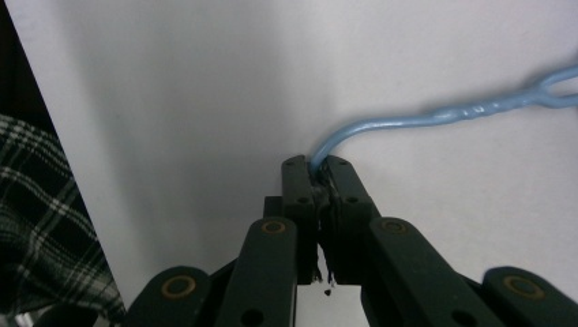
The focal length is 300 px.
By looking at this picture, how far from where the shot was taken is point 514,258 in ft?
0.398

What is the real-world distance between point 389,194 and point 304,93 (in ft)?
0.165

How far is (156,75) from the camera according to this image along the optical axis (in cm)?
10.2

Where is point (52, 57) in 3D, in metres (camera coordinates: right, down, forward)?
(-0.081, -0.036, 0.101)

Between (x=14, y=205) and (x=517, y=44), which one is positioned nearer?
(x=517, y=44)

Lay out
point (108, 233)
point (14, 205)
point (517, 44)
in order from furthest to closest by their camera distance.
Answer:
point (14, 205) → point (108, 233) → point (517, 44)

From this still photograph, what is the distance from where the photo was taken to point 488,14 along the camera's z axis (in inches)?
3.70

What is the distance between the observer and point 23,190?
0.567 feet

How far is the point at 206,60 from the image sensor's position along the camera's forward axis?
10.0cm

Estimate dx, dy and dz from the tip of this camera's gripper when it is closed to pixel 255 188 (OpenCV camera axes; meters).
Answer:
(-0.021, 0.003, 0.002)

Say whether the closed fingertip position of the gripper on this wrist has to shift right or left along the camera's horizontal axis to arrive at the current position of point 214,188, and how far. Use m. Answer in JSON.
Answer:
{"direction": "left", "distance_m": 0.037}

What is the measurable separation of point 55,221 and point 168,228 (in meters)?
0.113

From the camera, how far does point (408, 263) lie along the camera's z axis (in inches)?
2.29

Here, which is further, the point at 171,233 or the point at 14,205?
the point at 14,205

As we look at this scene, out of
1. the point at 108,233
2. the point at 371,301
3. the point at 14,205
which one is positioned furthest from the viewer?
the point at 14,205

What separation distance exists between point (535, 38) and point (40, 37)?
16.4 centimetres

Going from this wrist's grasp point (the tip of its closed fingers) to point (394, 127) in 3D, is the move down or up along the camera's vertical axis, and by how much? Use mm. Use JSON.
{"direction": "up", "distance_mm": 19}

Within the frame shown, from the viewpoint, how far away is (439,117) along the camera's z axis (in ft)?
0.338

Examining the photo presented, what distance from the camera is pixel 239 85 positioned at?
0.102 m

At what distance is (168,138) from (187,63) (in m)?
0.028

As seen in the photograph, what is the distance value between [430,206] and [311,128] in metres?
0.056

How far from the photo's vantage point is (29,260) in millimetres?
203

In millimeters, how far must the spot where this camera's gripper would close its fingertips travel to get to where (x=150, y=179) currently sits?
62

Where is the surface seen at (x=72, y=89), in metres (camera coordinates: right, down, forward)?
(-0.076, -0.026, 0.104)

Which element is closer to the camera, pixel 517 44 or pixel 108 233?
pixel 517 44

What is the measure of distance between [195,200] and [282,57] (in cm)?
6.3

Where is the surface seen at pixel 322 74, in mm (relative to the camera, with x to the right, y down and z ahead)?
(12, -30, 101)
